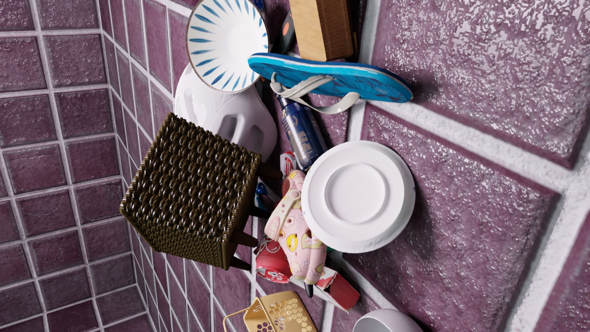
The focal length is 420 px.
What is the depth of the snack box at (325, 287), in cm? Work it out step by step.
Endpoints: (253, 252), (356, 302)
Physical size ~ 21.9 cm
Size in pixels = sqrt((356 - 253)**2 + (302 - 252)**2) = 114 px
Distance = focal length * physical size / size in pixels = 420 * 21.9 / 114 = 80.7 cm
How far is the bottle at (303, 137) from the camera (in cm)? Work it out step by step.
Endpoints: (275, 92), (306, 171)
Physical size ~ 14.3 cm
Size in pixels = sqrt((306 - 275)**2 + (171 - 92)**2) = 85 px
Distance = focal length * physical size / size in pixels = 420 * 14.3 / 85 = 70.7 cm
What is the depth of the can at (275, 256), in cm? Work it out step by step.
Endpoints: (265, 235), (280, 283)
Physical size ~ 9.1 cm
Size in pixels = sqrt((280 - 265)**2 + (283 - 235)**2) = 50 px
Distance = focal length * physical size / size in pixels = 420 * 9.1 / 50 = 76.4 cm
